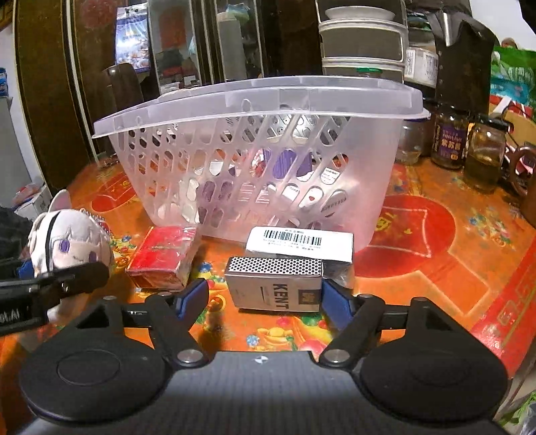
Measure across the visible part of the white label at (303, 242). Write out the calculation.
True span ≈ 7.0 cm
Edge pixels: (248, 236), (352, 248)
Apparent span = √((352 - 248)² + (248 - 236)²) = 105 px
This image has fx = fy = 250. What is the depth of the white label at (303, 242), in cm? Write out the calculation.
Depth = focal length · true span / apparent span = 250 · 7.0 / 105 = 16.7 cm
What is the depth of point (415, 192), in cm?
26.9
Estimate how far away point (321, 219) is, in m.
0.177
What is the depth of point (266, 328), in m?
0.154
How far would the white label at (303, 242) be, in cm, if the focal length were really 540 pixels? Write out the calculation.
Depth = focal length · true span / apparent span = 540 · 7.0 / 105 = 36.0 cm
